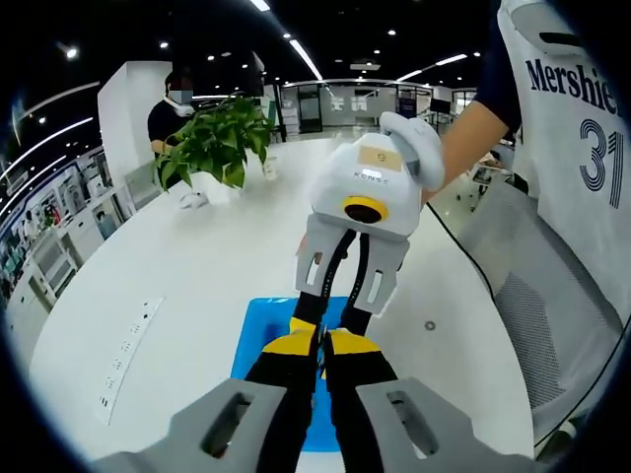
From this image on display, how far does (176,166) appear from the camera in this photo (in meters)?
0.452

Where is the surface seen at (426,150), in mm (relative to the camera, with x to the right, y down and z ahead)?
(65, -53, 106)

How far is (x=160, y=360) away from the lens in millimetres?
195

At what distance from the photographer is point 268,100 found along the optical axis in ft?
4.753

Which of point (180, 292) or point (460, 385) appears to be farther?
point (180, 292)

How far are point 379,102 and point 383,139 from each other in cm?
654.8

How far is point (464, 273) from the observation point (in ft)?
0.982

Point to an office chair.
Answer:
(552, 325)

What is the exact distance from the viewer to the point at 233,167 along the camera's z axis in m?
0.515

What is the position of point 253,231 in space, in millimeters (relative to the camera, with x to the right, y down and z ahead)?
(-151, -15, 466)

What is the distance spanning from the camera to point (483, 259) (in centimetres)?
31.1

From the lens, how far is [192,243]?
44.1 cm

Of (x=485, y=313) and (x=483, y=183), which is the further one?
(x=483, y=183)

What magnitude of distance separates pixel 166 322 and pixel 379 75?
22.225 feet

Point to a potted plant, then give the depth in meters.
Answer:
(212,144), 0.453 meters

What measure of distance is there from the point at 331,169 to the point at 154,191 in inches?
98.09

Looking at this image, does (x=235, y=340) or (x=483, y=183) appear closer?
(x=235, y=340)

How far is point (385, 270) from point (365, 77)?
6.663 m

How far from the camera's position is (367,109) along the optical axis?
5219mm
